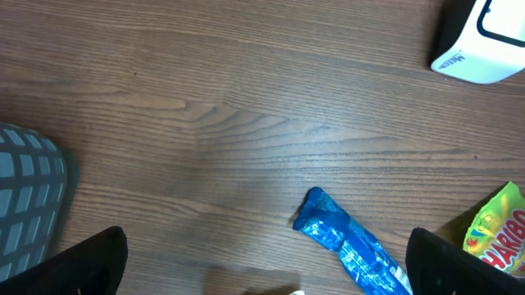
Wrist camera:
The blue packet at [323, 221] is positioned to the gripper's right.
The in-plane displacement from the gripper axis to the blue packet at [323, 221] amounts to 70 millimetres right and 139 millimetres down.
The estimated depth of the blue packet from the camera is 307 millimetres.
